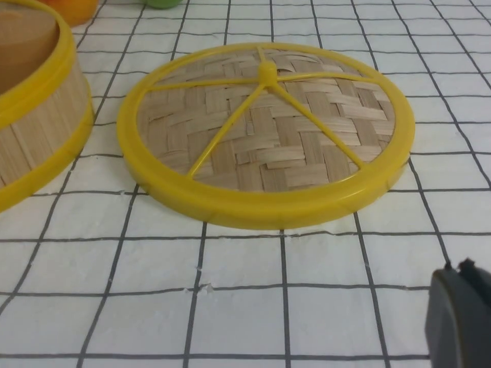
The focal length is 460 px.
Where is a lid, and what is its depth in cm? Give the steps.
Location: (268, 138)
Opposite edges: (117, 136), (414, 136)
Size in pixels = 414 - 117 = 297 px
Physical size ≈ 20.8 cm
Distance from the camera = focal length * physical size / size in pixels = 460 * 20.8 / 297 = 32.2 cm
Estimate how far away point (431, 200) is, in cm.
30.8
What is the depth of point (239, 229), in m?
0.288
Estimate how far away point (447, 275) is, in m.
0.104
